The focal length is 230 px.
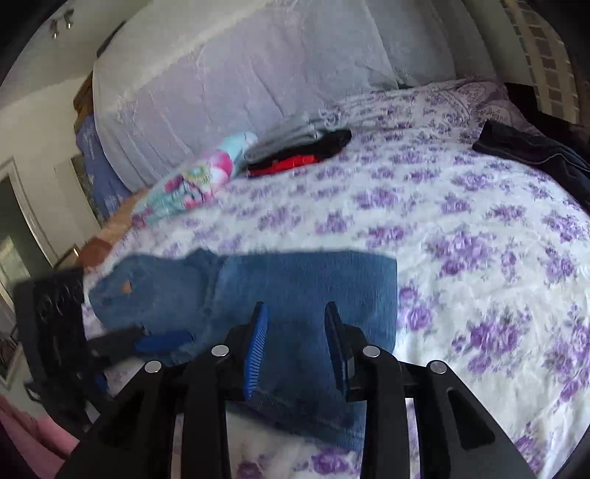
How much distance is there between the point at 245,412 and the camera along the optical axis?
0.396 feet

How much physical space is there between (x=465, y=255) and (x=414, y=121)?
0.54 metres

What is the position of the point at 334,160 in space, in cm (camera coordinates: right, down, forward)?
(9.1, -21.5, 50.2)

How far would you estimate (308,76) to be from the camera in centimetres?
62.7

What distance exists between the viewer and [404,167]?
1.152 feet

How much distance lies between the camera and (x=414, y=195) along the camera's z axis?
0.28m

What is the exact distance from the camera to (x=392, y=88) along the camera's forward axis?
582mm

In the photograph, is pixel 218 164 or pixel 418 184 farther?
pixel 218 164

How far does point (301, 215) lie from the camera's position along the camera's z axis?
0.33 metres

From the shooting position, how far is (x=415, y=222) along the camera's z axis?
0.754 feet

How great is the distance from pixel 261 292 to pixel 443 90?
80.5cm

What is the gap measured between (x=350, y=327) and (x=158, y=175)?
4.146 ft

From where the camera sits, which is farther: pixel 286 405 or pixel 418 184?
pixel 418 184

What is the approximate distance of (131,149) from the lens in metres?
0.89

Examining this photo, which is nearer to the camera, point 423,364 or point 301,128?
point 423,364

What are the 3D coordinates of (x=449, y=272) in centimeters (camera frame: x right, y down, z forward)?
(13.0, 1.8, 15.9)

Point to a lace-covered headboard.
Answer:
(235,74)

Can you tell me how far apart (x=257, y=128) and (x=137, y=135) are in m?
0.65
